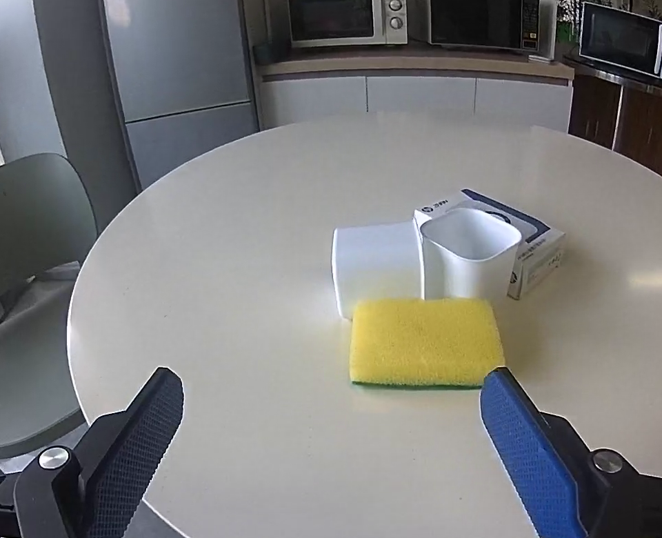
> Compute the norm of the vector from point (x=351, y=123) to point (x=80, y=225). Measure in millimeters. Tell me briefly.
Roughly 607 mm.
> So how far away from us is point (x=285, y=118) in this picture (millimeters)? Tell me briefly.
Somewhere near 1506 mm.
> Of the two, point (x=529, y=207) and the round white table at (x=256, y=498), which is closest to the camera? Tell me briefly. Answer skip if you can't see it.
The round white table at (x=256, y=498) is nearer.
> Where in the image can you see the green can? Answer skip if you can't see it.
skip
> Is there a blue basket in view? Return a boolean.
False
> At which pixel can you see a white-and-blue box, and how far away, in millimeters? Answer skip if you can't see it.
(x=532, y=250), 300 mm
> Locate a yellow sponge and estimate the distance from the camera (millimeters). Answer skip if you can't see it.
(x=425, y=344), 243 mm
